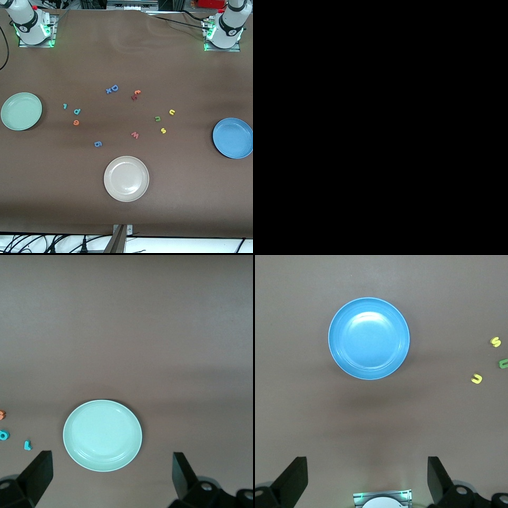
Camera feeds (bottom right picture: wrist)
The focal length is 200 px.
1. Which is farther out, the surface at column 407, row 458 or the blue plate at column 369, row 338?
The surface at column 407, row 458
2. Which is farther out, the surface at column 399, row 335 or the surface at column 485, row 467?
The surface at column 485, row 467
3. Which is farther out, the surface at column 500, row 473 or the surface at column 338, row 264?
The surface at column 500, row 473
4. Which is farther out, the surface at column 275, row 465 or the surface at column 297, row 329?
The surface at column 275, row 465
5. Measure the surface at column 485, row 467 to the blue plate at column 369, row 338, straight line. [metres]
0.55 m
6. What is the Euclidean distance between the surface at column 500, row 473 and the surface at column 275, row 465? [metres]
0.72 m
